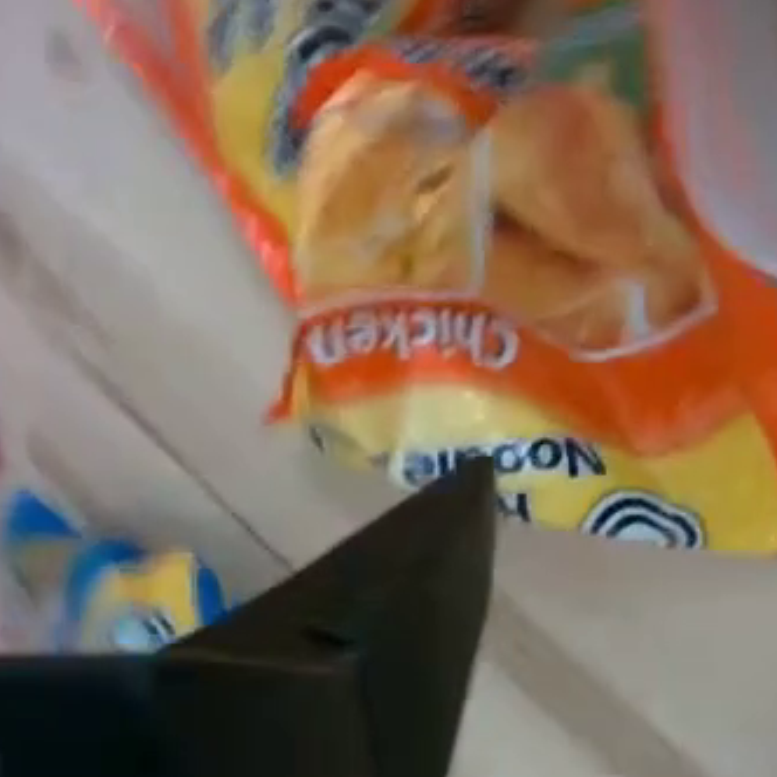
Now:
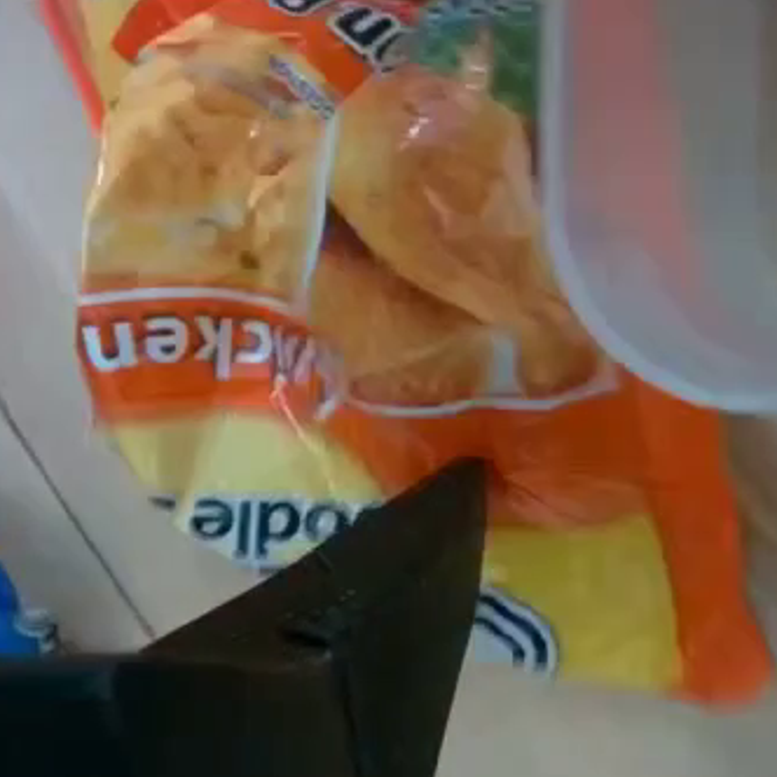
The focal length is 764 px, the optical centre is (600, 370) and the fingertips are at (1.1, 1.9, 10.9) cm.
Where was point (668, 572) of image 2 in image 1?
[773, 459]
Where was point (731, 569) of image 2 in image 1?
out of view
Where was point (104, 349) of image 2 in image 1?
[323, 348]
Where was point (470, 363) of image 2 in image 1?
[610, 307]
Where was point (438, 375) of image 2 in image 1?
[594, 321]
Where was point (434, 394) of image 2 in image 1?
[591, 337]
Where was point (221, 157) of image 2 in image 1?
[383, 187]
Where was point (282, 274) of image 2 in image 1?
[447, 268]
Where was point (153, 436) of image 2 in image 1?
[365, 410]
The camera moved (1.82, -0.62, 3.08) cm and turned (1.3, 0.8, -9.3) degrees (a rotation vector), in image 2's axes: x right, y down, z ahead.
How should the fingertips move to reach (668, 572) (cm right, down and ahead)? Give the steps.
In image 1: (773, 459)
Lens distortion: small
With the camera's turn undone = (773, 459) rotated by (-1.3, -0.8, 9.3) degrees = (744, 502)
Parallax in x = 744 - 668 = 76 px
Pixels from centre = 744 - 600 = 144 px
Depth = (focal length · move right - pixels from centre · move ahead) / parallax = (764 · 1.82 - 144 · 3.08) / 76 = (1390.48 - 443.52) / 76 = 946.96 / 76 = 12.5 cm
Right of the camera = (x - centre x) · depth / focal length = (668 - 600) · 12.5 / 764 = 1.1 cm
Down from the camera = (y - centre y) · depth / focal length = (572 - 370) · 12.5 / 764 = 3.3 cm
From the fingertips = (right, down, depth) - fingertips = (1.1, 3.3, 12.5) - (1.1, 1.9, 10.9) = (0.0, 1.4, 1.6) cm
If I closed now, would that point be between the fingertips? no
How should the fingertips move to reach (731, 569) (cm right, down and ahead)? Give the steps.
In image 1: out of view, so can't triangulate
Estimated depth ≈ 12.4 cm
Right of the camera = (x - centre x) · depth / focal length = (731 - 600) · 12.4 / 764 = 2.1 cm
Down from the camera = (y - centre y) · depth / focal length = (569 - 370) · 12.4 / 764 = 3.2 cm
From the fingertips = (right, down, depth) - fingertips = (2.1, 3.2, 12.4) - (1.1, 1.9, 10.9) = (1.0, 1.3, 1.5) cm
If I closed now, would that point be between the fingertips? no
